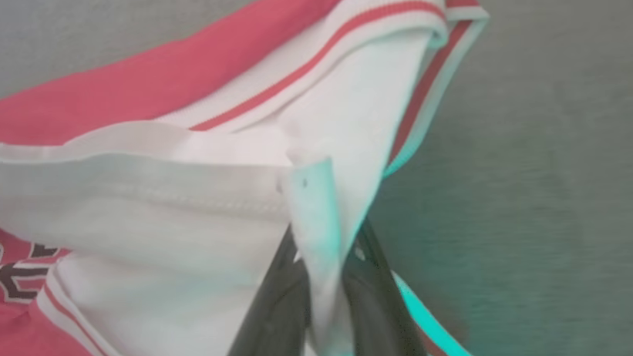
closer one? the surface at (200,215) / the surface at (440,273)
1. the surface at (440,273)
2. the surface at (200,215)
2
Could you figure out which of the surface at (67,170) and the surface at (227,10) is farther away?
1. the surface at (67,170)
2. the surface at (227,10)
2
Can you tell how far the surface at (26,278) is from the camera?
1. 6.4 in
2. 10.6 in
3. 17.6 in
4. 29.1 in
1
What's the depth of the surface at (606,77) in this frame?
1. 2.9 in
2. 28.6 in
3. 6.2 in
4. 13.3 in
3
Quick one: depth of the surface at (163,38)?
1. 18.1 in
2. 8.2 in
2
